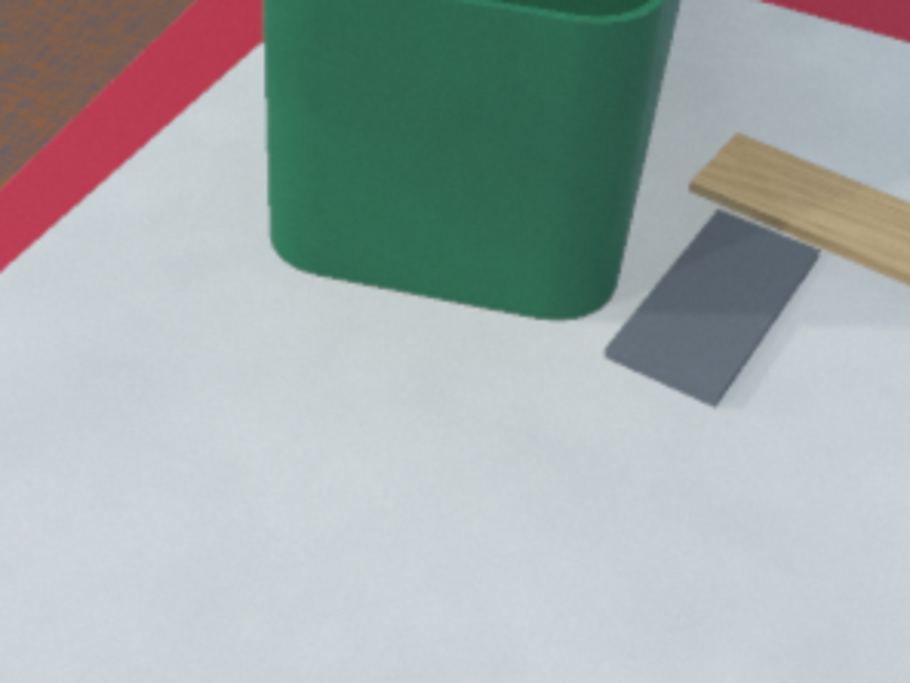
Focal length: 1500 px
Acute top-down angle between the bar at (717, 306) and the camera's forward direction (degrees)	29 deg
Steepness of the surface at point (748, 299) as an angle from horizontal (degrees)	0 deg
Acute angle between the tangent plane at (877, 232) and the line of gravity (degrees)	90 deg
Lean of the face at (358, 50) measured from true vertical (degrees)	0 deg
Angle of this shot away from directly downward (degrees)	47 deg
